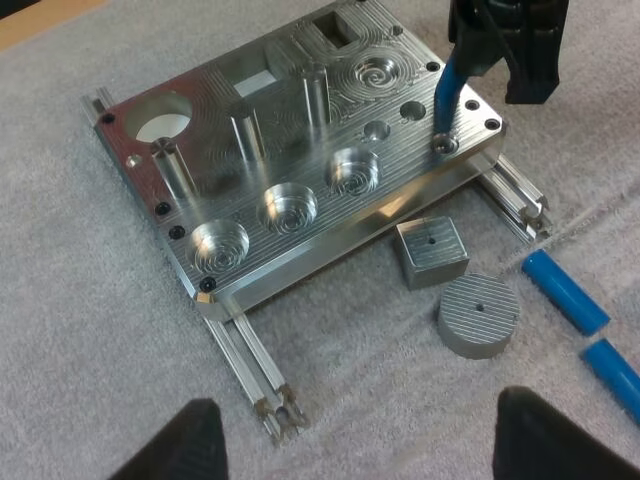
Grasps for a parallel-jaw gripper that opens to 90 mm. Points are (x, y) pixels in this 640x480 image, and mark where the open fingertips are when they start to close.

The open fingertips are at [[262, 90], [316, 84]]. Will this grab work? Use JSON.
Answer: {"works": false, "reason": "finger_hits_object"}

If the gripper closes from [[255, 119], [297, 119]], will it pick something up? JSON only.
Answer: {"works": false, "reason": "finger_hits_object"}

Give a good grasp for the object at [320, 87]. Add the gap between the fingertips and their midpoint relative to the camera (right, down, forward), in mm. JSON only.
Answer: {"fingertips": [[290, 107], [344, 101]], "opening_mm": 38, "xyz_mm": [-11, -102, 425]}

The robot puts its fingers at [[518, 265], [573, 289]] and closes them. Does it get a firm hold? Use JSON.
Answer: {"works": false, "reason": "finger_hits_object"}

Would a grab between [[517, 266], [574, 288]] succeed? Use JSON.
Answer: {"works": false, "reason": "finger_hits_object"}

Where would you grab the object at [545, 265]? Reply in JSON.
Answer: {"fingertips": [[539, 309], [584, 280]]}

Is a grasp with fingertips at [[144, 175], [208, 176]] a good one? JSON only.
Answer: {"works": true}

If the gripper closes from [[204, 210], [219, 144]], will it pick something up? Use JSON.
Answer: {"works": false, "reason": "slips"}

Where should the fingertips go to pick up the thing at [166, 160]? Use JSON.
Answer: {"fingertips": [[149, 188], [204, 164]]}

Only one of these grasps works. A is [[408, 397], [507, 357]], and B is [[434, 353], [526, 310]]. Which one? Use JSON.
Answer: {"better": "B", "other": "finger_hits_object"}

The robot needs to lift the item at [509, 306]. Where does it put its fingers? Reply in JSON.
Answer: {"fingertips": [[423, 302], [527, 340]]}

